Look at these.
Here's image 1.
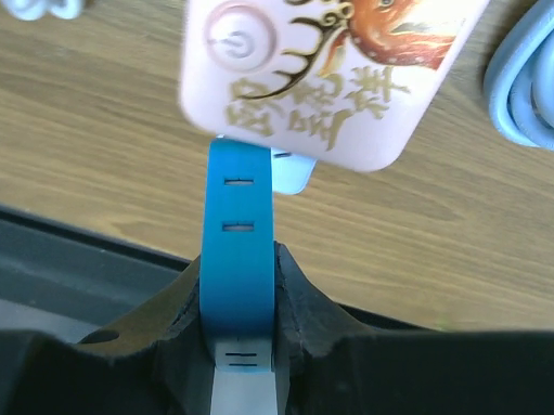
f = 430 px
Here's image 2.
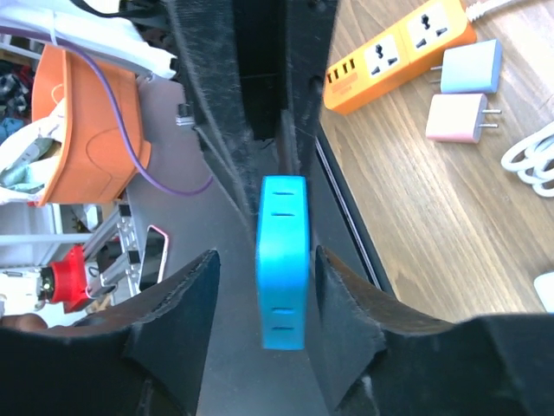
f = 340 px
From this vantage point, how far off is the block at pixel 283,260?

11.3 cm

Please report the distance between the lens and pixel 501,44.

29.6 cm

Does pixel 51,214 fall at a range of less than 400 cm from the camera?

Yes

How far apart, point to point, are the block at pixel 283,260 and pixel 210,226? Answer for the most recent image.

49.0 cm

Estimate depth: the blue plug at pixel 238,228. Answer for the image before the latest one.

10.1 cm

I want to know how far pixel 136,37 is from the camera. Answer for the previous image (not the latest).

18.4 cm

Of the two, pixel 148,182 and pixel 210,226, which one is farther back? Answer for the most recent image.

Pixel 148,182

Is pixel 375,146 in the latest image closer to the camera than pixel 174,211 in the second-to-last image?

No

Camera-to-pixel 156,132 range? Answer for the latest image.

71.4 cm

